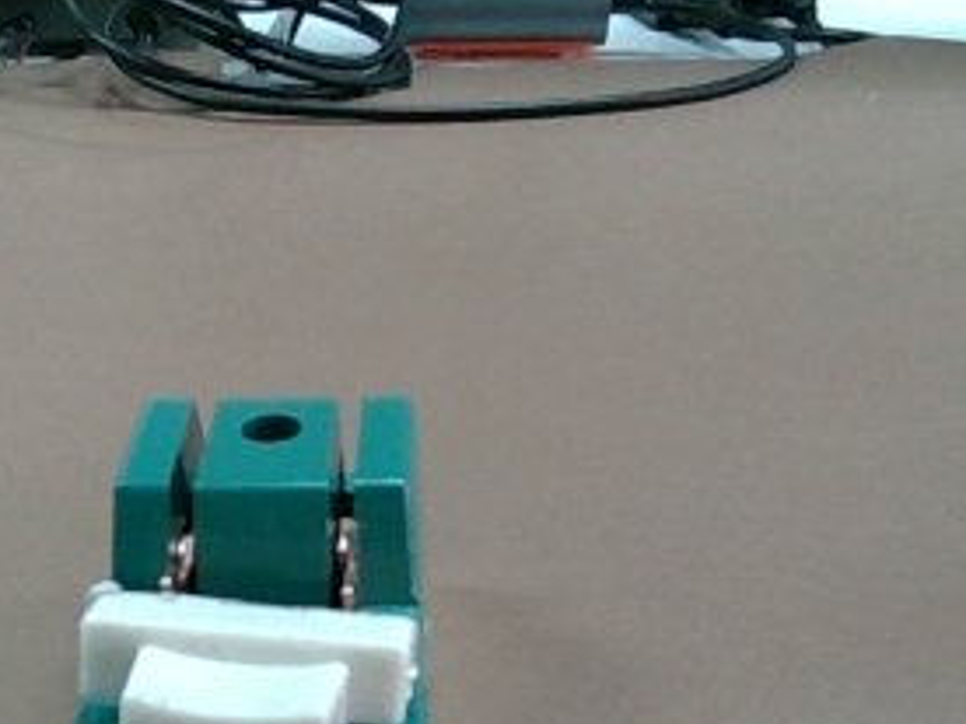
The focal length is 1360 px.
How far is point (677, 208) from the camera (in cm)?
41.7
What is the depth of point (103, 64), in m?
0.60
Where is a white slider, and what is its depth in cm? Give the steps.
Position in the image: (201, 669)
Endpoints: (81, 658), (409, 692)
Size in pixels = sqrt((409 - 81)^2 + (692 - 658)^2) = 330 px
Real size: about 3.8 cm
Distance = focal length * real size / size in pixels = 1360 * 3.8 / 330 = 15.7 cm
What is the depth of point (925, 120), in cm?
49.4
